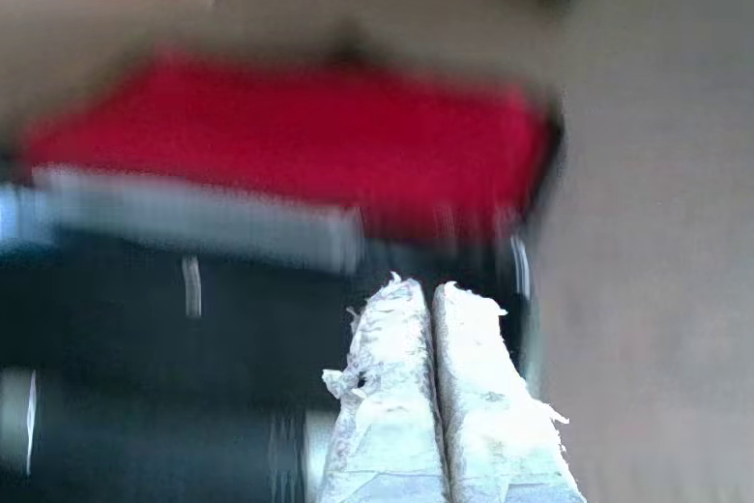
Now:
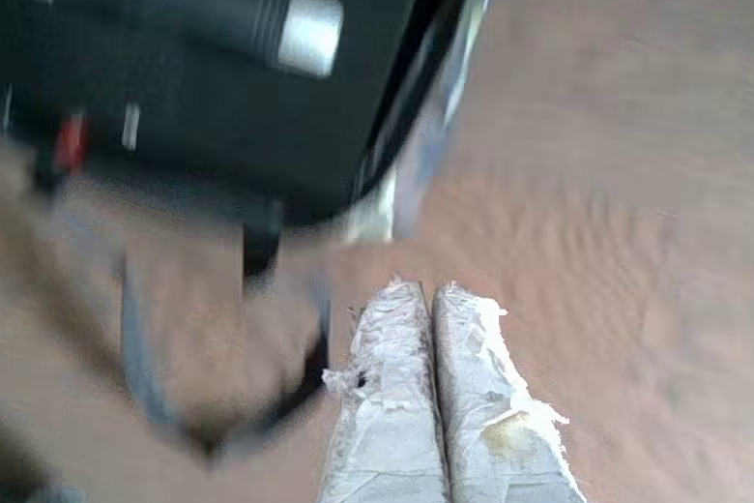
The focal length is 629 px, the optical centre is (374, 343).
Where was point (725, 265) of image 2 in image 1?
out of view
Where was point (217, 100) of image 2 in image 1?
out of view
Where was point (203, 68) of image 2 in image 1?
out of view
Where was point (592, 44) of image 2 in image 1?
[658, 317]
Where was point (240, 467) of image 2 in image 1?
out of view
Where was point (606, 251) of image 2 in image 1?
out of view
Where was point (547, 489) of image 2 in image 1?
on the gripper
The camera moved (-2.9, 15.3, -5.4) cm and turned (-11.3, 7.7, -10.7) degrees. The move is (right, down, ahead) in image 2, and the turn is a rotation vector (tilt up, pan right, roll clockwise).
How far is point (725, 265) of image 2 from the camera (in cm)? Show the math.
Same point in image 1: out of view, so can't triangulate
Depth by eye: about 46.8 cm
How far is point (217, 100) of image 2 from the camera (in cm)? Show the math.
Same point in image 1: out of view, so can't triangulate
Depth by eye: about 33.7 cm
